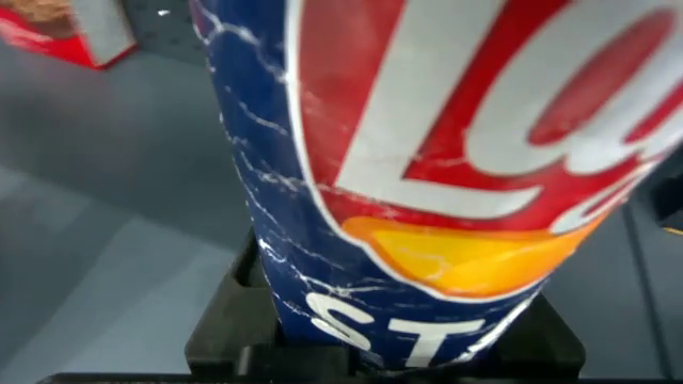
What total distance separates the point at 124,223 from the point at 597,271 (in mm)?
290

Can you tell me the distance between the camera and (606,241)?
225mm

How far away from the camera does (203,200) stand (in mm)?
223

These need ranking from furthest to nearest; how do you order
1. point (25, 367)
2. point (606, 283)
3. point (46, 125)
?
point (46, 125), point (606, 283), point (25, 367)

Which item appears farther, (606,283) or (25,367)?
(606,283)

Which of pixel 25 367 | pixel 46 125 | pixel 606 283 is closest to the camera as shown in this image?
pixel 25 367

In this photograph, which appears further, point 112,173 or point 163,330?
point 112,173

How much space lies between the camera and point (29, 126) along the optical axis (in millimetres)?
255

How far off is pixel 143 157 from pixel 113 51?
12.1cm

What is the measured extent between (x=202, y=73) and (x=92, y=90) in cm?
8.8

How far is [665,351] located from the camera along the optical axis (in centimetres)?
18.7

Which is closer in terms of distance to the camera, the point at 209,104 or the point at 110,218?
the point at 110,218

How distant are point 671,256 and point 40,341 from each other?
36.0 cm

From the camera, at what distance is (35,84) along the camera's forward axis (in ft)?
0.93

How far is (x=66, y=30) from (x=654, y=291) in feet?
1.47

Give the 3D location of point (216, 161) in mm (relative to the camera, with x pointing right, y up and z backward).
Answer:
(-86, 21, -241)

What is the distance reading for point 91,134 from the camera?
252 millimetres

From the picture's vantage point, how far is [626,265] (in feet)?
0.70

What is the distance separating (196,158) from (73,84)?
143 mm

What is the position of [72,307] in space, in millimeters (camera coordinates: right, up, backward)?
(-138, -60, -178)

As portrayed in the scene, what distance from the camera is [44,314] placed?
17.5cm

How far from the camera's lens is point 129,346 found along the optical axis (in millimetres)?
169

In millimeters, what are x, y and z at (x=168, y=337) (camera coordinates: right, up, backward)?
(-86, -72, -172)
